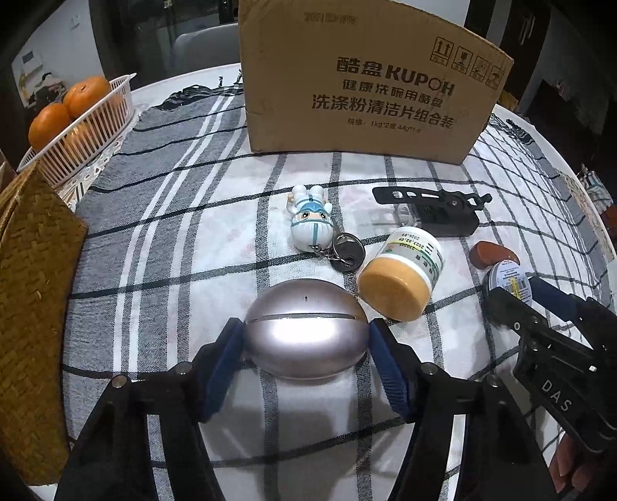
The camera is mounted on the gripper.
**Which of the two, point <160, 223> or point <117, 364>, is further from the camera?
A. point <117, 364>
B. point <160, 223>**
B.

**Which lies at a shorter distance from the camera: point <432, 103> or point <449, 385>?
A. point <449, 385>
B. point <432, 103>**
A.

**Find the real distance, not the image one, between point <423, 89> and point <449, 385>.
A. 12.4 centimetres
B. 19.9 centimetres**
B.

**Farther one, point <391, 270> or point <423, 89>?
A. point <423, 89>
B. point <391, 270>**
A.

**More than 44 centimetres between the camera and point <231, 101>?
A. No
B. Yes**
A.

**How far is point <160, 223> located from point <117, 364>?
A. 11.1 centimetres
B. 6.0 centimetres
C. 3.2 centimetres
D. 20.7 centimetres**
A.

